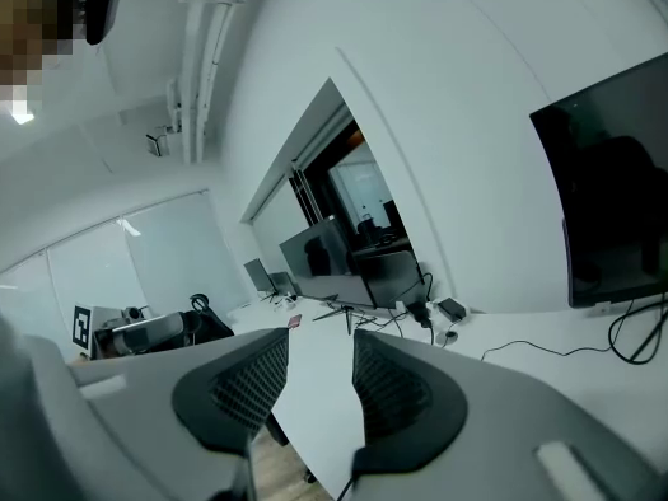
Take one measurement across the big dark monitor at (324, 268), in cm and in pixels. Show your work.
Physical size ≈ 35.7 cm
Edges: (307, 229), (339, 303)
Size in the image = √((339 − 307)² + (303 − 229)²) = 81 px
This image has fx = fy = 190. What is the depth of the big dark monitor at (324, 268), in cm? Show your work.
Depth = focal length × physical size / size in the image = 190 × 35.7 / 81 = 83.7 cm
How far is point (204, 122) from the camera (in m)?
1.665
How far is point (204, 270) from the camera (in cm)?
216.1
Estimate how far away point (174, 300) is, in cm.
191.1
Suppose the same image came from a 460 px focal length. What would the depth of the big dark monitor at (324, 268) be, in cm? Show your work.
Depth = focal length × physical size / size in the image = 460 × 35.7 / 81 = 202.7 cm
